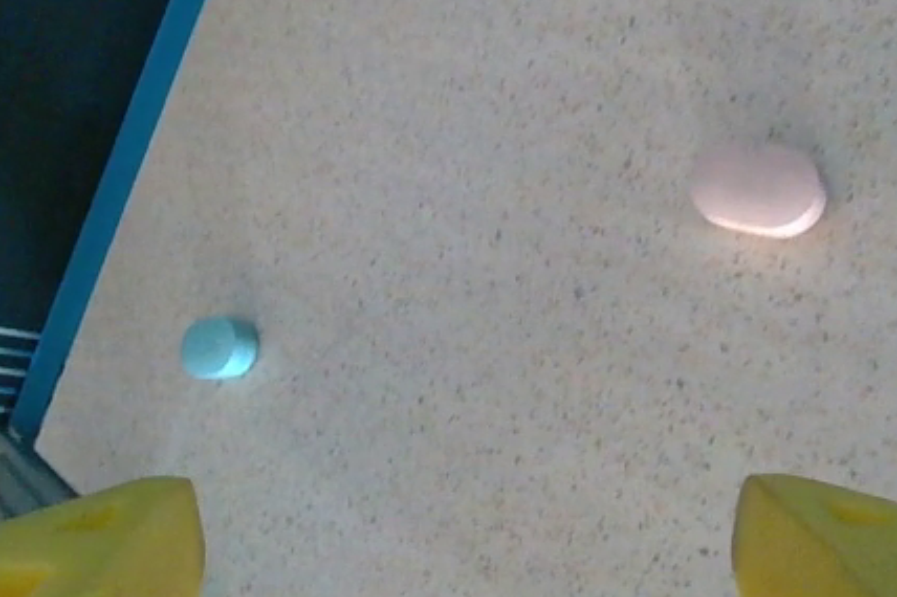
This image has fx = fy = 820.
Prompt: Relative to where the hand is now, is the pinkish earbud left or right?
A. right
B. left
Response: A.

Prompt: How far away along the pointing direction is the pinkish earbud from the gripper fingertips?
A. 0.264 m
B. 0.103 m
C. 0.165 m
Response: A.

